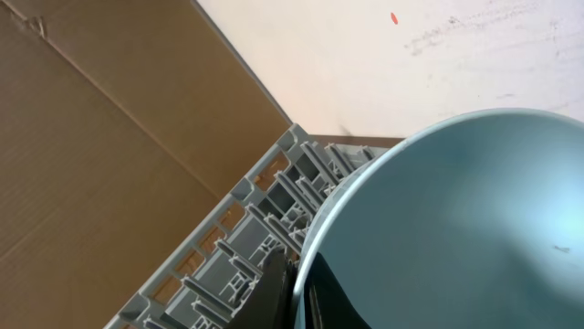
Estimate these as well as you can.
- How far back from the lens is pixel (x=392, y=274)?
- about 13.0 cm
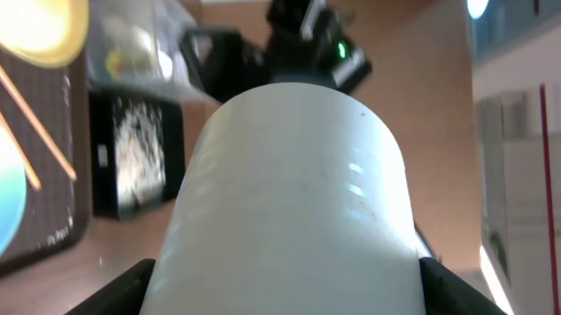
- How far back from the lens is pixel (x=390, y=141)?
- about 10.6 cm
